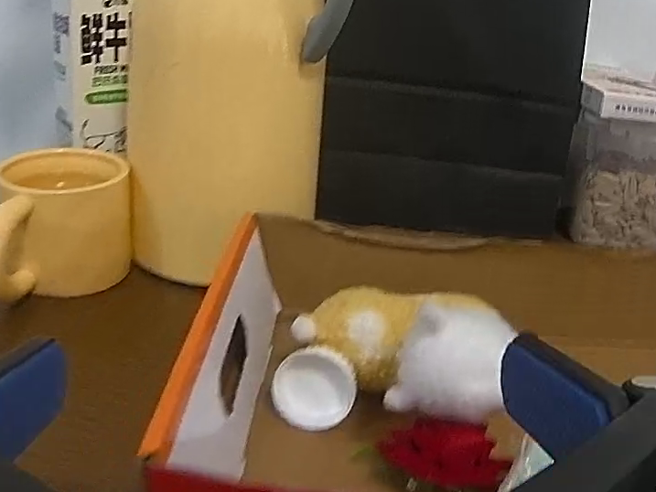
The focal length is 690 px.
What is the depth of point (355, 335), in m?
0.332
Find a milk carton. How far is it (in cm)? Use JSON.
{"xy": [95, 38], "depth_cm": 50.6}
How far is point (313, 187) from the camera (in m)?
0.491
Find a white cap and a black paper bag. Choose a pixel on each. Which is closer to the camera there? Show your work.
White cap: pixel (312, 386), depth ≈ 32.7 cm
Black paper bag: pixel (458, 38), depth ≈ 54.9 cm
Depths: 32.7 < 54.9
Closer to the camera: white cap
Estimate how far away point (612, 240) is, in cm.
56.6
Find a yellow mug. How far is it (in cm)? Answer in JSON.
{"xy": [56, 220], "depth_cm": 41.5}
